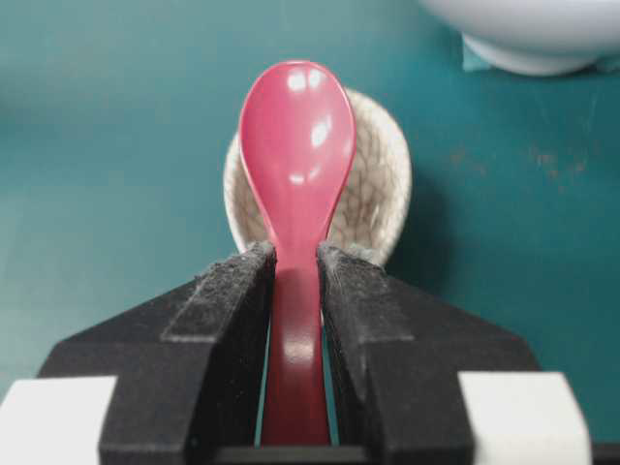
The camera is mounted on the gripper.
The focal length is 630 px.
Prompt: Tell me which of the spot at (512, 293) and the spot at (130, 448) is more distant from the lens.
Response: The spot at (512, 293) is further.

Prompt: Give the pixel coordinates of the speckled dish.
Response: (373, 207)

